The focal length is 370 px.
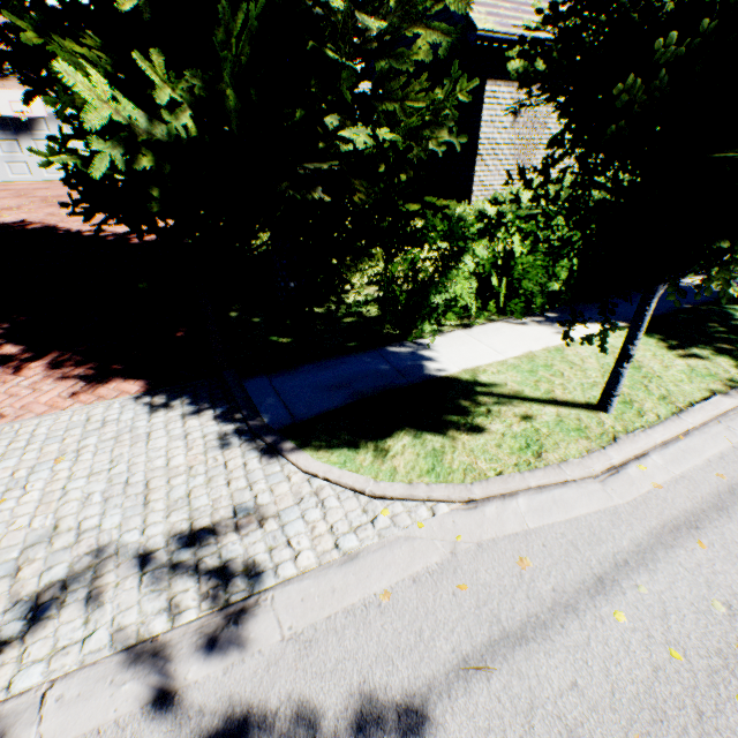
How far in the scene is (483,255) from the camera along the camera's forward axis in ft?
18.5

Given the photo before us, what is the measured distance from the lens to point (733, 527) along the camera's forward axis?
322 cm

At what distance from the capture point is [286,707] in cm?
217

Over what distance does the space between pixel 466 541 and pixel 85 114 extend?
485 cm

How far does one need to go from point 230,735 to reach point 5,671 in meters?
1.52

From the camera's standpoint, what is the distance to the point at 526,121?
938 cm

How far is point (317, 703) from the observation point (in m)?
2.18

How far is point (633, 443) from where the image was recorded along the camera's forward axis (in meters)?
3.98

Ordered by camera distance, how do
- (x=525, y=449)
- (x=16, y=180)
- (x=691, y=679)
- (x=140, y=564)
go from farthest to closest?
(x=16, y=180)
(x=525, y=449)
(x=140, y=564)
(x=691, y=679)

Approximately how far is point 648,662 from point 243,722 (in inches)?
98.9

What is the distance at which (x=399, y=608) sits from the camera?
2631mm

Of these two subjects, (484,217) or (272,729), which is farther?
(484,217)

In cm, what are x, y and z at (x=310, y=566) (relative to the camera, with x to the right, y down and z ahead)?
(-46, 155, 289)

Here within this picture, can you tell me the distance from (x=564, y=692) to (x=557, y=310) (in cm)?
641

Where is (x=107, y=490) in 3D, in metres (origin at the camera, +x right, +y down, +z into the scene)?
(-2.47, 1.15, 3.49)

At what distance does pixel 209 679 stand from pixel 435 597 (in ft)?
5.07

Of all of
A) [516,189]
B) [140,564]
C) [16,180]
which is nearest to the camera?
[140,564]

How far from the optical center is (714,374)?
17.0 ft

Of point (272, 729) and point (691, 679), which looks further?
point (691, 679)

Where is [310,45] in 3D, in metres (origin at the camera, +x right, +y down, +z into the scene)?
(-0.60, -3.34, 3.81)

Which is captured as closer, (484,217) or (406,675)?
(406,675)

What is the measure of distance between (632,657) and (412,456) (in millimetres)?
2136

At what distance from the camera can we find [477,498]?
11.2ft
